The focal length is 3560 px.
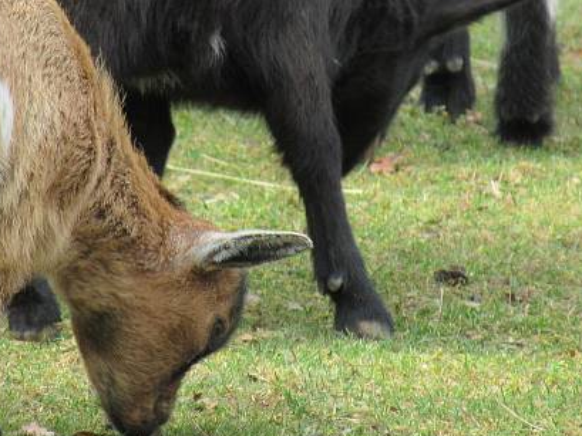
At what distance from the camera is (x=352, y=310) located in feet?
41.5

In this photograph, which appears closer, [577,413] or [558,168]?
[577,413]

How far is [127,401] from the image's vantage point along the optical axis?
9940 millimetres

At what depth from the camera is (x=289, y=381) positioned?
1138cm

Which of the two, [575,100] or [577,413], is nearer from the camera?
[577,413]

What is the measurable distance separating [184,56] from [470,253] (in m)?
2.79

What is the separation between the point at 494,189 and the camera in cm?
1620

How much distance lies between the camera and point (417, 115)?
18753 millimetres

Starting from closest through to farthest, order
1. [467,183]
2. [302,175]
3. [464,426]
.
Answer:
1. [464,426]
2. [302,175]
3. [467,183]

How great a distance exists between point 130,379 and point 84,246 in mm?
515

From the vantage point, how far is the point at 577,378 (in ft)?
38.6

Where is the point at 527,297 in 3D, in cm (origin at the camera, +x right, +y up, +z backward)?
(90, -30, -1365)

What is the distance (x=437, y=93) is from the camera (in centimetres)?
1893

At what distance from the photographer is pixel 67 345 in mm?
11955

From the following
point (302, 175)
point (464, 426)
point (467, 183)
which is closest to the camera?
point (464, 426)

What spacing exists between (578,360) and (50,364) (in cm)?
189

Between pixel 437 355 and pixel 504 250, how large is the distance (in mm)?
2657

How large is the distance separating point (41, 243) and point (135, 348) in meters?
0.75

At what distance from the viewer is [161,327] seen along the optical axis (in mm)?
9806

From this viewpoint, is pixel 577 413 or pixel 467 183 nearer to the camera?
pixel 577 413

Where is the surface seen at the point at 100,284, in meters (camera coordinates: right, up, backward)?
(-0.52, -0.18, -9.67)

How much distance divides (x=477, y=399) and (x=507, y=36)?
6.51 meters

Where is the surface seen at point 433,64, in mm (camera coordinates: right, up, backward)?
(746, 806, -18688)
